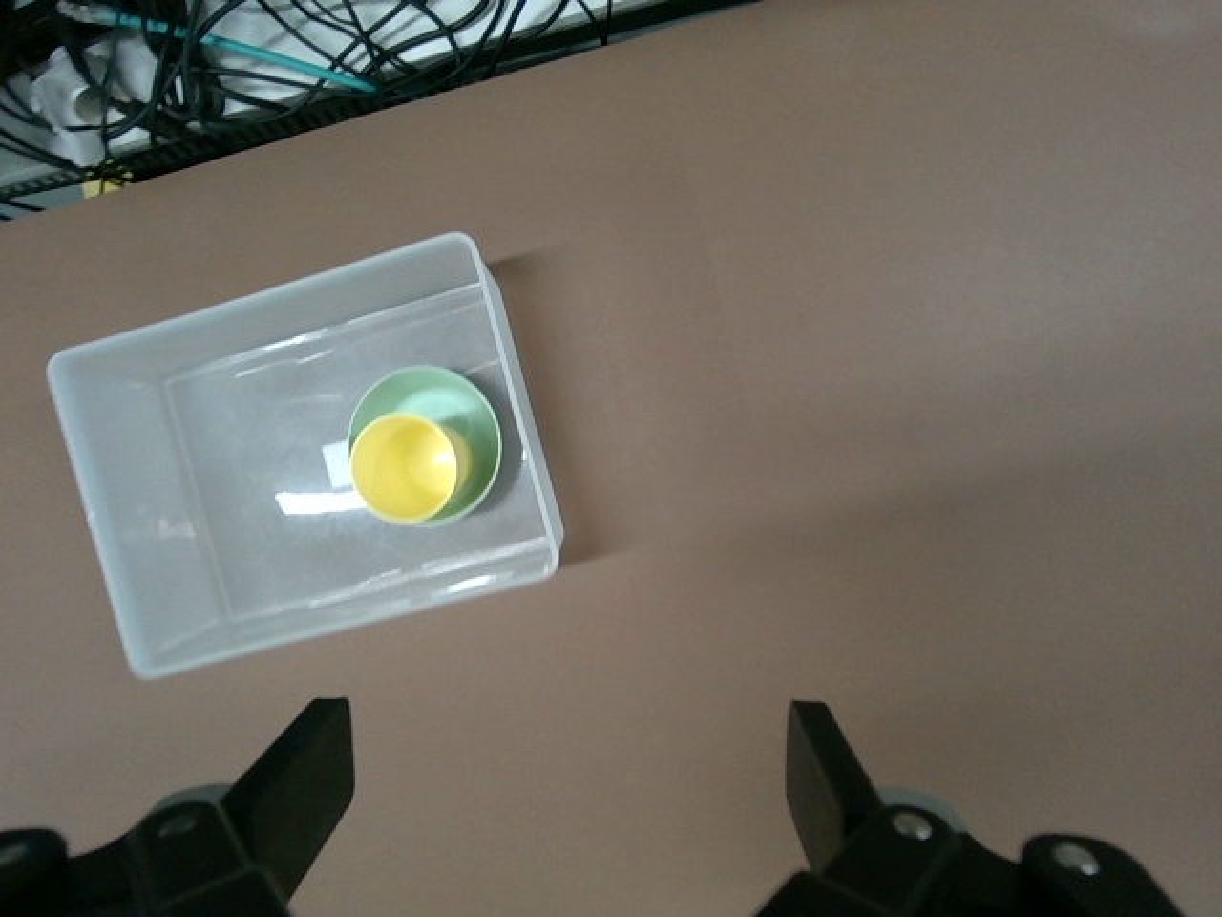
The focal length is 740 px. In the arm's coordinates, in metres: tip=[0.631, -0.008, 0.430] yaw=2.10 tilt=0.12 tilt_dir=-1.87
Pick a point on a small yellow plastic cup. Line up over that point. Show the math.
Small yellow plastic cup: at (409, 463)
Spot straight below the gripper: (649, 544)
Gap right in the picture ≈ -0.173 m
Gap up in the picture ≈ 0.067 m
Picture right, in the arm's axes = (cos(yaw), sin(yaw)) = (cos(2.10), sin(2.10)) = (-0.505, 0.863)
Picture up, in the arm's axes = (-sin(yaw), cos(yaw)) = (-0.863, -0.505)
Move = gap right × picture right + gap up × picture up = -0.173 × (-0.505, 0.863) + 0.067 × (-0.863, -0.505) = (0.030, -0.183) m
Target = tip + move = (0.631, -0.008) + (0.030, -0.183) = (0.661, -0.191) m
Length of the move = √(0.030² + (-0.183)²) = 0.185 m
Lined up already (within 0.02 m)? 0.185 ≥ 0.02, so no
